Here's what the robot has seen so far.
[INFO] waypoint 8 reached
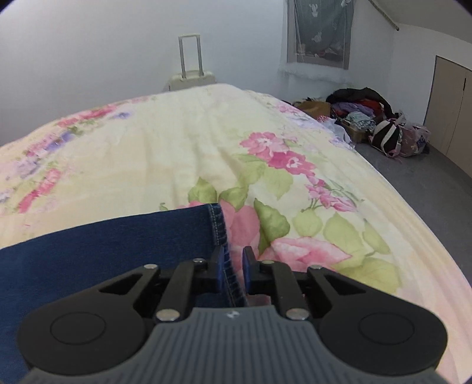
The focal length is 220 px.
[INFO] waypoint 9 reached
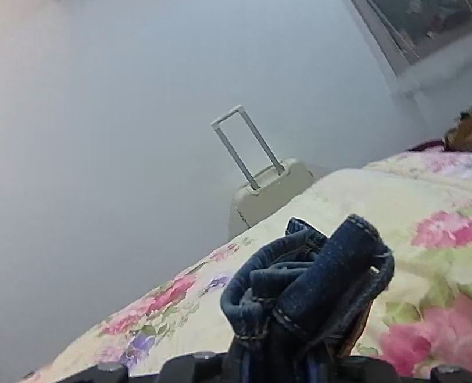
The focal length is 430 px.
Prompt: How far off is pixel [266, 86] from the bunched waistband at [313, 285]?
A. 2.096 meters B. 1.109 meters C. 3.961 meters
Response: A

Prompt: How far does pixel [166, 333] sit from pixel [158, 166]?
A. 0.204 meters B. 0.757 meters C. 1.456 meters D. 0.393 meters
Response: C

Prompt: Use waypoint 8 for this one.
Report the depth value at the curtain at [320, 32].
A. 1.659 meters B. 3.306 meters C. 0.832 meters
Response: A

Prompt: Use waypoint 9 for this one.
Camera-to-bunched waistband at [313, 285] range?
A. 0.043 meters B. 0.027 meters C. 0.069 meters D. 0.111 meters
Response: D

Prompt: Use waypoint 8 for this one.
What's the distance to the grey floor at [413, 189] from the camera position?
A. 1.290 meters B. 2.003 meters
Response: A

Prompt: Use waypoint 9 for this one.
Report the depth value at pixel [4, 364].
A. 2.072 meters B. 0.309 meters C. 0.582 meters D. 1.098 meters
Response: A

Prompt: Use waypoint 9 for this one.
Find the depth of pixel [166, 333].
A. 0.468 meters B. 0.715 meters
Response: B

